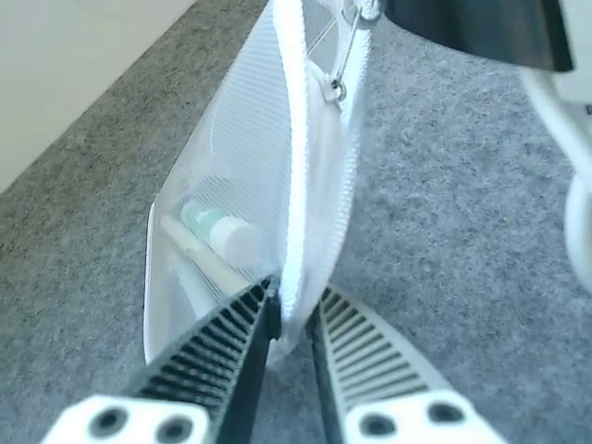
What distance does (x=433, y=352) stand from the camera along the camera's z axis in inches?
8.72

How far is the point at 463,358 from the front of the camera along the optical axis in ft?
0.710

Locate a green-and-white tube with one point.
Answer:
(217,230)

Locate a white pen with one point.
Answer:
(208, 268)

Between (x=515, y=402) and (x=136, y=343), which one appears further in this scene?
(x=136, y=343)

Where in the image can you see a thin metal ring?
[339, 88]

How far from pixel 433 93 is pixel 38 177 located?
1.121 feet

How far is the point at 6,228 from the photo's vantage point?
1.170ft

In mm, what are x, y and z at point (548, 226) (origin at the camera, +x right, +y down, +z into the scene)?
(140, 2, 234)

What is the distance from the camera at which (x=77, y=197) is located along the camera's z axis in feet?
1.146

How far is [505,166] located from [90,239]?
298mm

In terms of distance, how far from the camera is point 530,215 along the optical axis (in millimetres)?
239

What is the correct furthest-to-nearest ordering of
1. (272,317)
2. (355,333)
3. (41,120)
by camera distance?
(41,120) > (272,317) > (355,333)

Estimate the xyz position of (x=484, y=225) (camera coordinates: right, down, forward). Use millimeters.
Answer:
(109, 2, 244)

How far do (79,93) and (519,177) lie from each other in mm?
385

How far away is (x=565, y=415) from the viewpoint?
19.3cm

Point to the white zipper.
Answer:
(294, 139)

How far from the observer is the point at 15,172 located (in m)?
0.396

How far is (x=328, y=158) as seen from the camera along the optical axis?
5.22 inches

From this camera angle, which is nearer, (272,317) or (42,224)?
(272,317)
